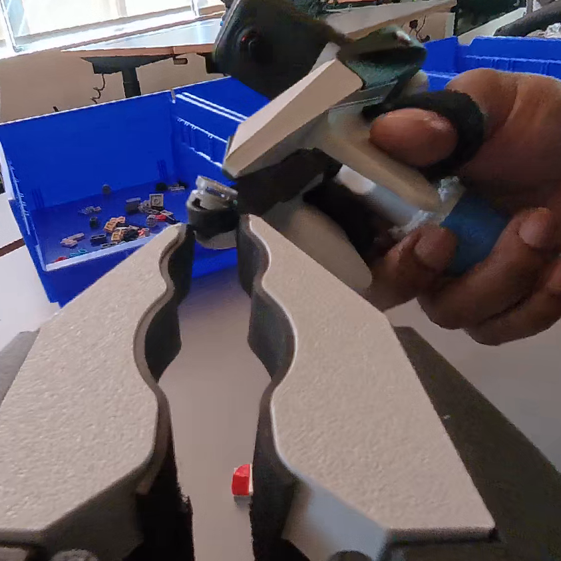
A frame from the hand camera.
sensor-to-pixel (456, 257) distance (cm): 20.9
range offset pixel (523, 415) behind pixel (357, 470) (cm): 22.7
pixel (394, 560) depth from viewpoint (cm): 6.4
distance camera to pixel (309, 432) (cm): 7.7
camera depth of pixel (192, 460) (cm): 27.5
